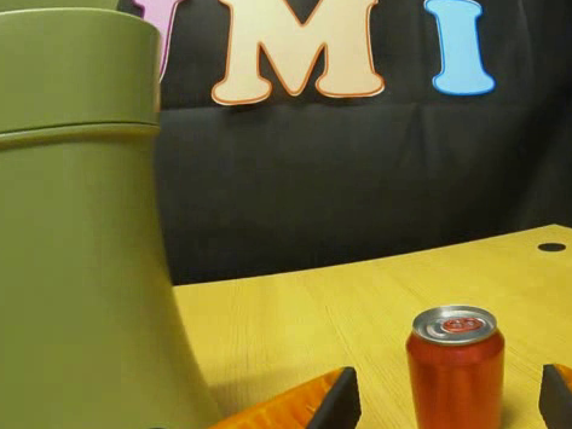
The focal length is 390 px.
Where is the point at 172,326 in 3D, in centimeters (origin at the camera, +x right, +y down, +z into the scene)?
(-4.8, 4.7, 14.0)

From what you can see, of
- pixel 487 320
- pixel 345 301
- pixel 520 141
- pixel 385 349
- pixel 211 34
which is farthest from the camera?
pixel 520 141

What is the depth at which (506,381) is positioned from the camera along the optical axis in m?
0.247

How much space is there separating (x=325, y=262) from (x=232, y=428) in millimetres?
645

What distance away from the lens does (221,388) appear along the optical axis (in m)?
0.321

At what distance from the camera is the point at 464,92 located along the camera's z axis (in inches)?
28.21

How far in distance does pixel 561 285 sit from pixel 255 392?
409 mm

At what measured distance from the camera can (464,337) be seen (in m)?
0.169

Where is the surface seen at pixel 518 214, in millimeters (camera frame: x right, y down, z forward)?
(537, 2, 772)

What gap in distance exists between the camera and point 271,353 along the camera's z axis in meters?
0.378

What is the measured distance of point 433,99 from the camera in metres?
0.714

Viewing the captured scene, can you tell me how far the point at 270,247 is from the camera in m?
0.724

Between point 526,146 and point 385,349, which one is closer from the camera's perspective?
point 385,349

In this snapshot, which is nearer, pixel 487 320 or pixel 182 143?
pixel 487 320

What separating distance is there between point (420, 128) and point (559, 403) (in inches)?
28.06

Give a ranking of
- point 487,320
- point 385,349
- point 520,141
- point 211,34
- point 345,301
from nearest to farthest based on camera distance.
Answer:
point 487,320, point 385,349, point 345,301, point 211,34, point 520,141

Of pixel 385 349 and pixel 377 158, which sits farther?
pixel 377 158

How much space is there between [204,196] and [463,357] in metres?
0.594

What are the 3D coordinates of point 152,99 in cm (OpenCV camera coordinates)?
(-5.3, -4.5, 13.1)

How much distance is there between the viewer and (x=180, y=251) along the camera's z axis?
0.708 meters

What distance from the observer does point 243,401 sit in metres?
0.296

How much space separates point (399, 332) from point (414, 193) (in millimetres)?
432

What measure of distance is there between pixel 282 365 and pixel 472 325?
8.85 inches
